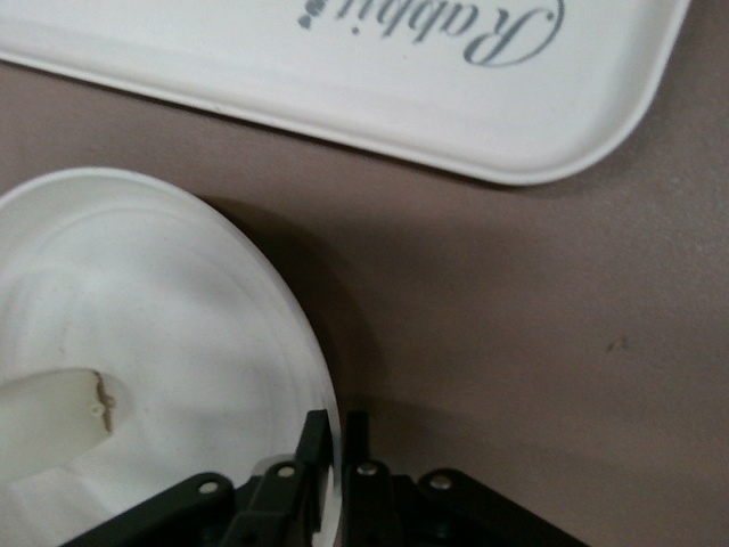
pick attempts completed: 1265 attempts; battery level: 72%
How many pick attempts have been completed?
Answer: 1265 attempts
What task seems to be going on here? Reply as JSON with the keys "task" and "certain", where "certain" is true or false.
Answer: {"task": "moving a pale object between a round white dish and a white tray", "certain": false}
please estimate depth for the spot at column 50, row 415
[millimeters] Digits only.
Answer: 184
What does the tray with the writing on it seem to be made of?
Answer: It seems to be made of smooth white plastic or a similar hard material.
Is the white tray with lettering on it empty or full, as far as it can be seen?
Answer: The part of the tray that is in view is empty.
